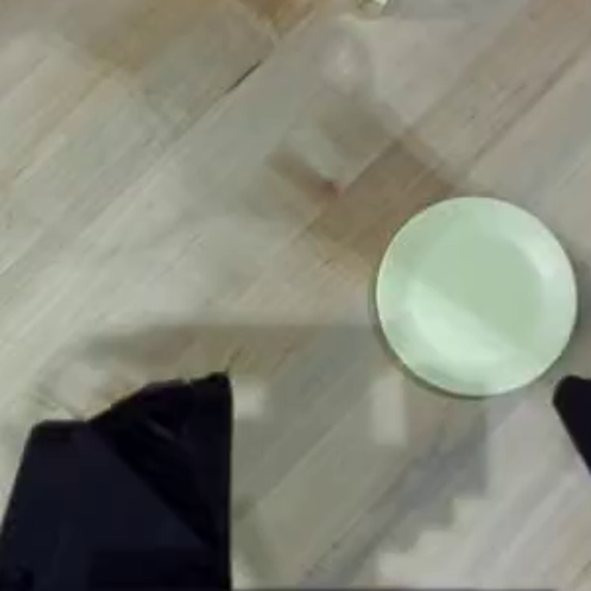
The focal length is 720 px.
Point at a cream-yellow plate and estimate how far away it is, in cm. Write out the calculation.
Position in the image: (475, 297)
Edges: (372, 296), (578, 296)
Span in the image = 578 - 372 = 206 px
Real span ≈ 11.7 cm
Depth = focal length · real span / span in the image = 720 · 11.7 / 206 = 40.9 cm
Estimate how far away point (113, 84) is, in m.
0.428
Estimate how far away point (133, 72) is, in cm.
42.9
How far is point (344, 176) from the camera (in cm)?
42.5
